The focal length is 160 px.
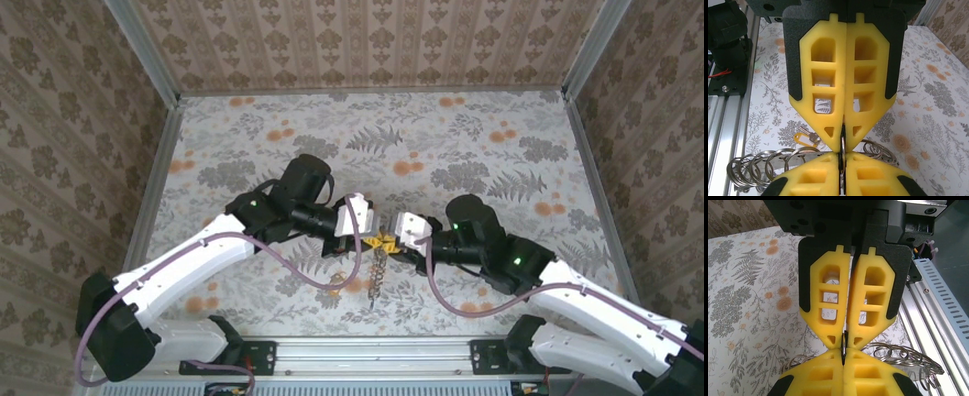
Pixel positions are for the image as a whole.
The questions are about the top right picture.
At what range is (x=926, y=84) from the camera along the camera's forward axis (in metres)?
0.48

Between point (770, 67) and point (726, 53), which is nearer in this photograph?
point (726, 53)

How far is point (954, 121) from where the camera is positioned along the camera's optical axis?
16.09 inches

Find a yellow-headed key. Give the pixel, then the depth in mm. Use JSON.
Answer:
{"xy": [802, 138], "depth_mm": 311}

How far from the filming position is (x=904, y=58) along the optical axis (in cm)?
54.1

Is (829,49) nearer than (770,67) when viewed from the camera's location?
Yes

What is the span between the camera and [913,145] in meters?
0.35

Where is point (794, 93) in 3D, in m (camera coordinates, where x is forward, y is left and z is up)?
(0.071, 0.020, 0.002)

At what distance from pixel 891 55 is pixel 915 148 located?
33.1 centimetres

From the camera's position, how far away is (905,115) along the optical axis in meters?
0.39

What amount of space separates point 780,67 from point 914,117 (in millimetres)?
365

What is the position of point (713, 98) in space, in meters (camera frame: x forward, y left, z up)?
(0.332, 0.266, -0.001)

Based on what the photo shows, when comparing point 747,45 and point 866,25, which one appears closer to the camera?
point 866,25

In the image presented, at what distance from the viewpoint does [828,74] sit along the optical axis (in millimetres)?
74

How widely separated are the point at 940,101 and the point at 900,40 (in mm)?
453

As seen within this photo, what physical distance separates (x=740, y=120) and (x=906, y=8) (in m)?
0.34

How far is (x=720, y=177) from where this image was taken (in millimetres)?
253

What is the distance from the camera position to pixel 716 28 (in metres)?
0.28
